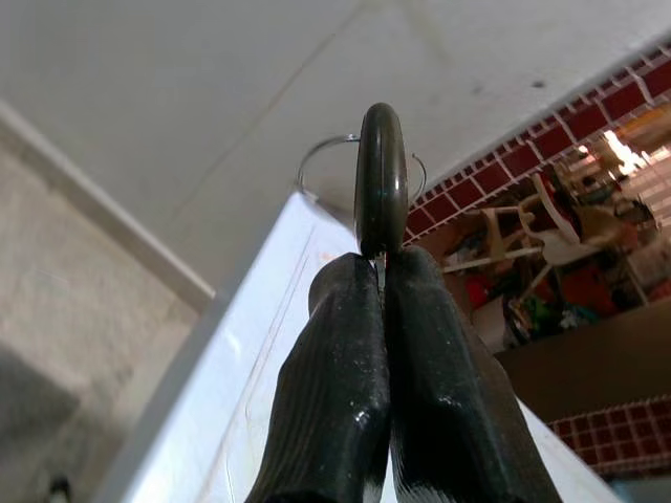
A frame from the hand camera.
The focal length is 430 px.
1. From where this photo was taken, how far away is the key at pixel (379, 179), in mm?
89 millimetres
2. From where this photo was taken, how far away is point (285, 226), in mm?
299 millimetres
3. From where this photo was taken, how far away is point (627, 69), in mm?
558 millimetres
4. From where this photo was taken, how far away is point (459, 188), in mm?
693 millimetres
5. From where this photo was taken, how far away is point (498, 376), in mm?
63 millimetres
6. From where this photo was taken, how far away is point (402, 301), in mm?
75 millimetres
7. Which is further into the scene, point (64, 344) or point (327, 245)?
point (64, 344)
